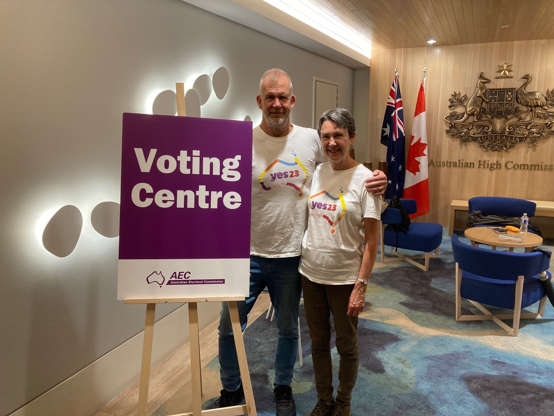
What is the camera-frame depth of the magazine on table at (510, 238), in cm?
368.6
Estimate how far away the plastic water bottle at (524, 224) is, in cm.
400.4
